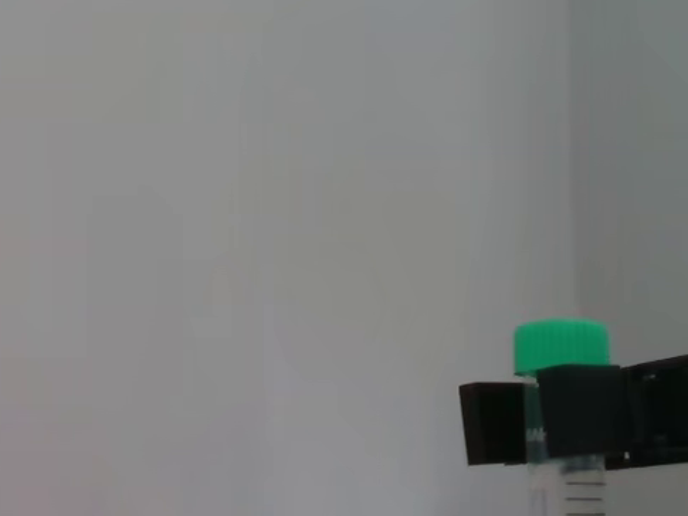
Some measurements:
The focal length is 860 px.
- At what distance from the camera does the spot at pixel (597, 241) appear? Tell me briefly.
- Roughly 1098 mm from the viewpoint.
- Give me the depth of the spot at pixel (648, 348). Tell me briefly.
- About 1061 mm from the camera.
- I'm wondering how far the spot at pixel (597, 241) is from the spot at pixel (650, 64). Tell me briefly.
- It's about 226 mm.
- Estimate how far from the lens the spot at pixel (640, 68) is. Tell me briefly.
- Estimated at 1084 mm.
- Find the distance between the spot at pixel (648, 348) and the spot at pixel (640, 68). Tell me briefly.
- They're about 347 mm apart.
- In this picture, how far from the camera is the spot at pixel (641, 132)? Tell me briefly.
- Looks like 1079 mm.
